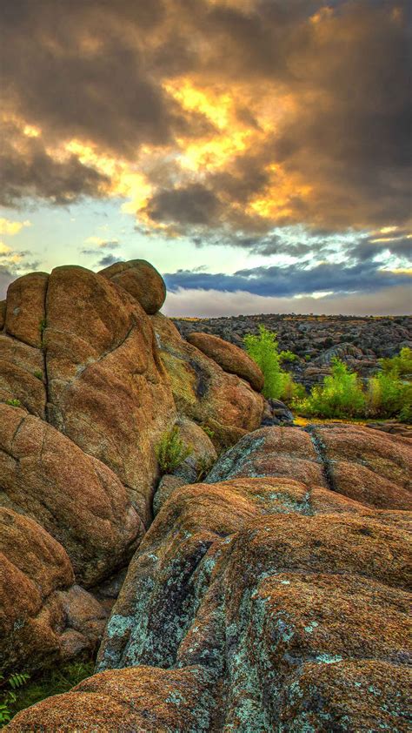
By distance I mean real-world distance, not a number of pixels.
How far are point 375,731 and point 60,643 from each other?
7.45 m

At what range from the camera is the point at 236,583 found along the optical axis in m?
4.57

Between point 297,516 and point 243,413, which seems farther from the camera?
point 243,413

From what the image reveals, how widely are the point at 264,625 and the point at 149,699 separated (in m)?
1.17

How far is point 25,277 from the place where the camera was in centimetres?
1659

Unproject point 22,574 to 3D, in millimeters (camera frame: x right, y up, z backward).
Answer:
(-3494, -3940, -7906)

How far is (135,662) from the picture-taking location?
18.6 feet

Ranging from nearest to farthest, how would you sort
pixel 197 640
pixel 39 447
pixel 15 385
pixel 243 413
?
1. pixel 197 640
2. pixel 39 447
3. pixel 15 385
4. pixel 243 413

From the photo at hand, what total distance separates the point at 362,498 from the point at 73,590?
7590 mm

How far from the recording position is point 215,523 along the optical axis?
271 inches

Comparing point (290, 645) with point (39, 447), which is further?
point (39, 447)

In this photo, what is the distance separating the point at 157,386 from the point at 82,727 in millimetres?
14993

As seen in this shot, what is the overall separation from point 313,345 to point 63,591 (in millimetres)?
73860

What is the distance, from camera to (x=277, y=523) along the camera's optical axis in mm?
5090

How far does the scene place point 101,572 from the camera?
10.7 meters

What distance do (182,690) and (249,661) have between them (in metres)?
0.67

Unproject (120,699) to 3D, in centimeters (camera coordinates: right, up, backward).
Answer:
(-72, -279, -349)

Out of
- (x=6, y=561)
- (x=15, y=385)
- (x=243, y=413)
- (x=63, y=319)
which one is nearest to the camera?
(x=6, y=561)

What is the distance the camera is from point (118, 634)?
6656 mm

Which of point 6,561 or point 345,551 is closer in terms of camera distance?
point 345,551

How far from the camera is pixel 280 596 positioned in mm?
3676

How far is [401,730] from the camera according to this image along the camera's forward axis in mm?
2488

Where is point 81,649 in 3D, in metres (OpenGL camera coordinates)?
(-2.51, -5.70, -8.38)
